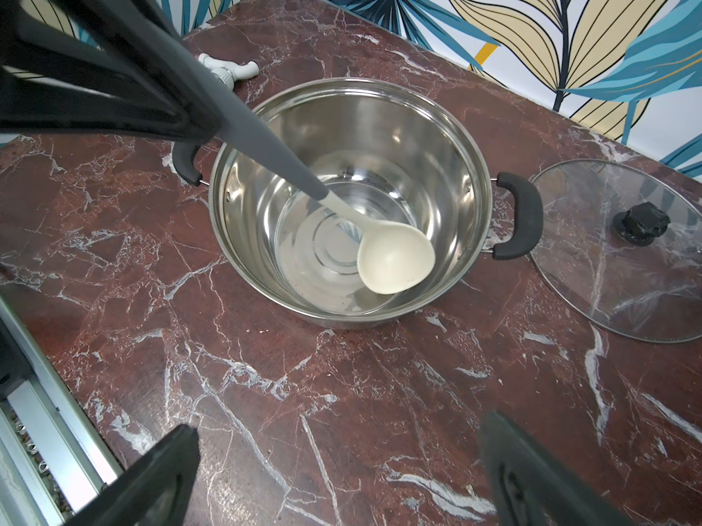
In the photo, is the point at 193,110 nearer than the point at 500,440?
No

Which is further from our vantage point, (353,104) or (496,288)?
(496,288)

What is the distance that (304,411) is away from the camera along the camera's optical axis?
0.303 meters

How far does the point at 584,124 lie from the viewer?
0.506 metres

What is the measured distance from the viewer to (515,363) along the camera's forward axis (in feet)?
1.086

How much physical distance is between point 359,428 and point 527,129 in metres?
0.473

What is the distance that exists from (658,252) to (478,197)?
294mm

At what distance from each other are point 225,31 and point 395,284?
581 millimetres

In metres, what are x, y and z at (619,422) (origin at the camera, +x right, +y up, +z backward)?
(0.269, -0.150, -0.313)

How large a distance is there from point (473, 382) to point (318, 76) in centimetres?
49.7

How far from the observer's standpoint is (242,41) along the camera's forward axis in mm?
544

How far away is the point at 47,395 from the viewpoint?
296mm

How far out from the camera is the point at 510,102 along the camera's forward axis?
0.496 meters

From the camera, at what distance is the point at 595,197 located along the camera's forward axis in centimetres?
42.3

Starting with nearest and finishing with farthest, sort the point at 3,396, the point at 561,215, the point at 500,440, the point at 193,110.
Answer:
the point at 500,440 < the point at 193,110 < the point at 3,396 < the point at 561,215

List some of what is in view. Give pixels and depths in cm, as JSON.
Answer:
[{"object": "counter", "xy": [334, 387], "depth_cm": 31.4}]

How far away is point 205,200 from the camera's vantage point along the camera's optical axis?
0.400 meters

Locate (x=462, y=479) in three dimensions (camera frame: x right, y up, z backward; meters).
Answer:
(0.105, -0.191, -0.287)
